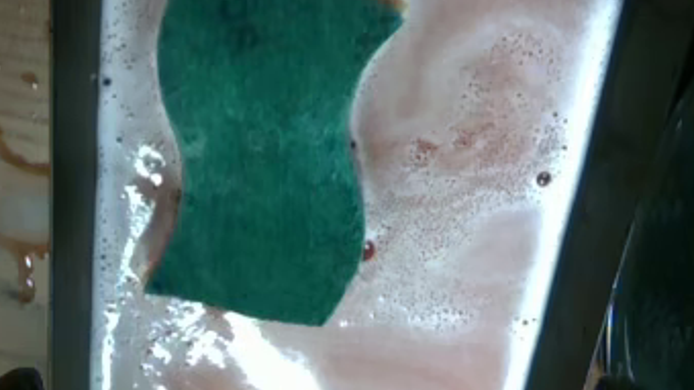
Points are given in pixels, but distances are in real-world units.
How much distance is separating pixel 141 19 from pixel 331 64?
64 millimetres

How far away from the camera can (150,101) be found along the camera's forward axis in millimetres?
222

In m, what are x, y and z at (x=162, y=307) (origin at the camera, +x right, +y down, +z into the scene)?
(-0.071, 0.043, 0.253)

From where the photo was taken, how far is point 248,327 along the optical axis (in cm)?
26.0

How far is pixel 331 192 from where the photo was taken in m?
0.232

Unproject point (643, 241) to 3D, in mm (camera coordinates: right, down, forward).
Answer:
(115, 18, 263)

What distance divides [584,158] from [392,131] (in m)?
0.071

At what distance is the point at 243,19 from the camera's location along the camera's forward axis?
0.210 m

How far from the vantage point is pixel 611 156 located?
0.240 metres

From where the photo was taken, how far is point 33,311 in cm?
25.2

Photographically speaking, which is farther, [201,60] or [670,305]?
[670,305]

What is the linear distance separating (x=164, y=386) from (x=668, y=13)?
0.230 metres

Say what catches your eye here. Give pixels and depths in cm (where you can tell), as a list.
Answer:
- pink tray (74, 172): 22.8 cm
- sponge (270, 139)

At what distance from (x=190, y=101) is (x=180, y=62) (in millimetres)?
13

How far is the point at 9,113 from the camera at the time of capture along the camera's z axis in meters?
0.225

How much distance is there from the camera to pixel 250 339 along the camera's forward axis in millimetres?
262

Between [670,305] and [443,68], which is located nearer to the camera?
[443,68]

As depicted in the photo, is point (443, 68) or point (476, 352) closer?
point (443, 68)
